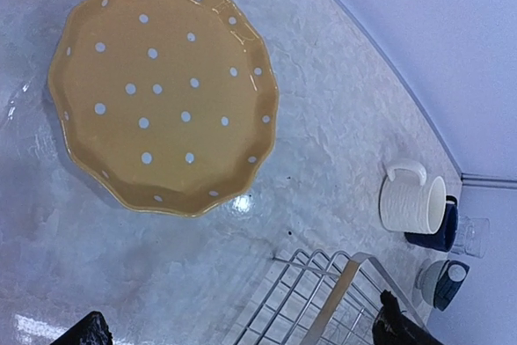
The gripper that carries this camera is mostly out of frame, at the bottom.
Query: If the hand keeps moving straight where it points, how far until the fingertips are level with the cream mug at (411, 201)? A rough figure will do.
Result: 29 centimetres.
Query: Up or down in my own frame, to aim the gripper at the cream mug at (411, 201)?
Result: Down.
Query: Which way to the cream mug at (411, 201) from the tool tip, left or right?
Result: Right.
